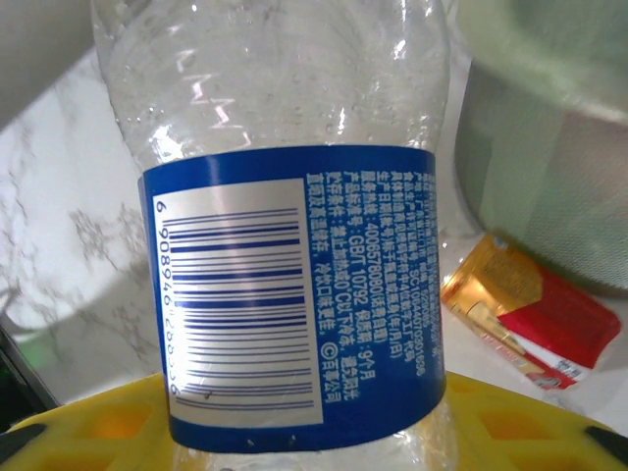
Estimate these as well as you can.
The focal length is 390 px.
Please tell me the depth of the spot at column 72, row 26 as seen from the camera. [cm] Answer: Around 49.5 centimeters.
Please tell me the depth of the spot at column 592, row 406 as seen from the camera. [cm] Answer: Around 25.2 centimeters.
Please tell me the depth of the spot at column 525, row 262 as seen from the camera. [cm] Answer: Around 23.8 centimeters.
Please tell me the depth of the spot at column 87, row 223 as seen from the camera. [cm] Answer: Around 37.1 centimeters.
